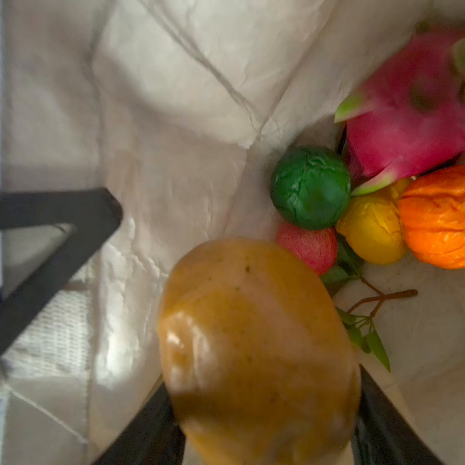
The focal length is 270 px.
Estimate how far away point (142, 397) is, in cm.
15.2
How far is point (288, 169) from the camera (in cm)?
21.4
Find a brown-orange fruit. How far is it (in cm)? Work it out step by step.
Location: (244, 312)
Edge pixels: (160, 355), (356, 355)
Span in the image = 356 - 160 = 196 px
Actual span ≈ 5.8 cm
Depth = focal length × actual span / span in the image = 270 × 5.8 / 196 = 8.0 cm
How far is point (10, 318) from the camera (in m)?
0.097
